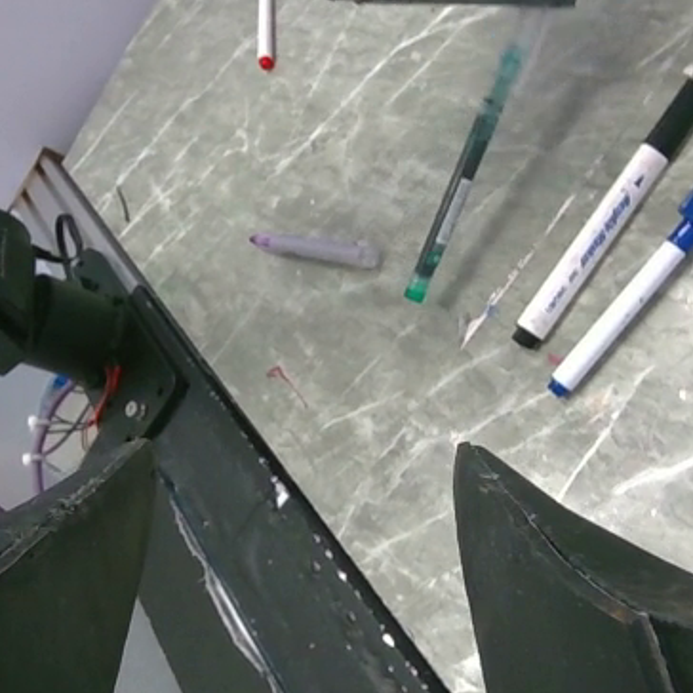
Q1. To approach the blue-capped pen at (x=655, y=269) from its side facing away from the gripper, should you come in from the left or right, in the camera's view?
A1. Right

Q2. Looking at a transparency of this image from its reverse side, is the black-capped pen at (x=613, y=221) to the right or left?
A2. Left

